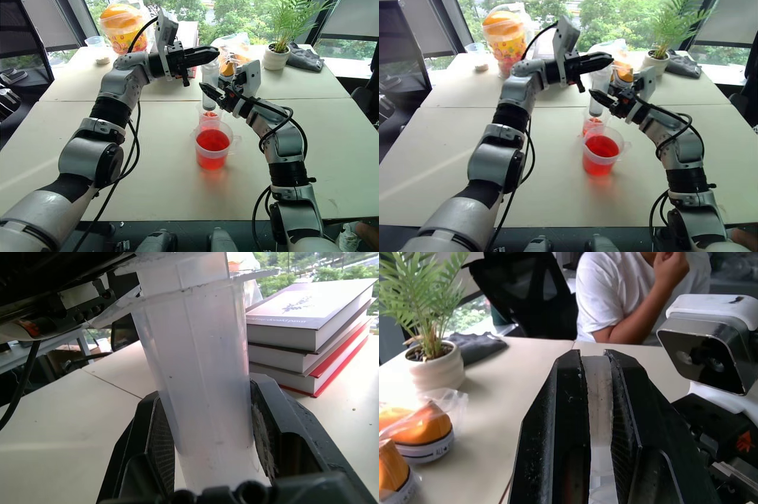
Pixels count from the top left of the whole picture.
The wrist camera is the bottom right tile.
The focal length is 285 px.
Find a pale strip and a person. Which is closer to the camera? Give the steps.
Pale strip: pixel (598, 403), depth ≈ 8.4 cm
Person: pixel (650, 260), depth ≈ 83.3 cm
Comparison: 8.4 < 83.3
Closer to the camera: pale strip
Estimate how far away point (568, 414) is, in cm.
6.5
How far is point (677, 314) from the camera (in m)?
0.147
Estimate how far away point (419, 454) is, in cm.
33.8
